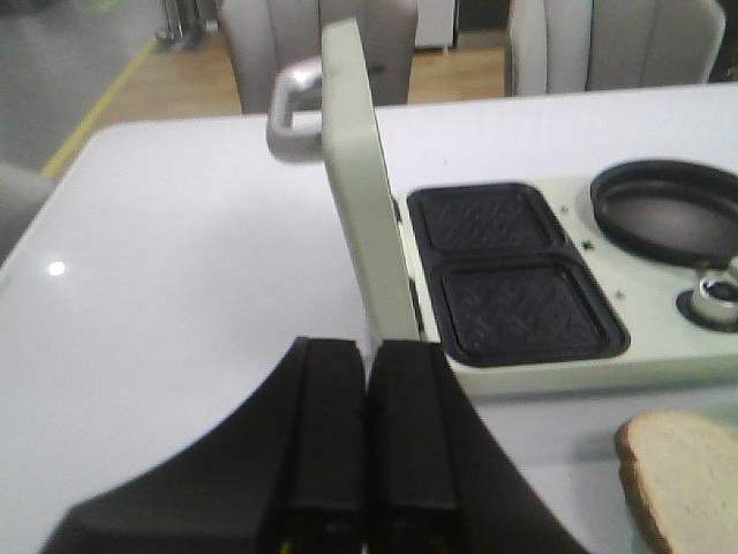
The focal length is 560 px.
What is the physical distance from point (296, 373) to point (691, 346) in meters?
0.397

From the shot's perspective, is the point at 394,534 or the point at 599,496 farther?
the point at 599,496

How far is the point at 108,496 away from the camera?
6.7cm

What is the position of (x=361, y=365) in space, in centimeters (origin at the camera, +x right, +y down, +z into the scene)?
(-0.2, 2.1, 10.6)

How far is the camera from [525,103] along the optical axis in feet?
2.981

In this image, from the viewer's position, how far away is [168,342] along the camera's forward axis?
52.1 centimetres

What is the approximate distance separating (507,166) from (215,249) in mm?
388

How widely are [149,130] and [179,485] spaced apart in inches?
35.24

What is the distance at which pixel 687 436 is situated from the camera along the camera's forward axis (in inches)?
15.82

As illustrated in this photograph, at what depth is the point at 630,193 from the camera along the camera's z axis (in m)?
0.581

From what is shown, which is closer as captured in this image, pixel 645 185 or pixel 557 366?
pixel 557 366

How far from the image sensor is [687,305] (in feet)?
1.441

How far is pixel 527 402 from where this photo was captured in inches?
17.68

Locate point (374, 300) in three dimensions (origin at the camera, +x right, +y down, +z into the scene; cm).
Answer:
(0.3, 3.0, 34.7)

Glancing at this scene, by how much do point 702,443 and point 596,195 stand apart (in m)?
0.234

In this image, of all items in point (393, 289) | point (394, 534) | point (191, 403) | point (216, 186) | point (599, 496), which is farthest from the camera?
point (216, 186)

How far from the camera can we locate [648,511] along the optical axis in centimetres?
34.8

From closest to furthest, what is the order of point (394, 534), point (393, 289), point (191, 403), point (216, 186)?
point (394, 534) < point (393, 289) < point (191, 403) < point (216, 186)

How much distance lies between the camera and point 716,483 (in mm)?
387

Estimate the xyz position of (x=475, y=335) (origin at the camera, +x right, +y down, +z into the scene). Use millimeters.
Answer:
(81, 64, 434)

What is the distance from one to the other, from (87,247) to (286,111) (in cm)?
37.6

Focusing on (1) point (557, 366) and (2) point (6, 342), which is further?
(2) point (6, 342)

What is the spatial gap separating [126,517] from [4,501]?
43.5 centimetres
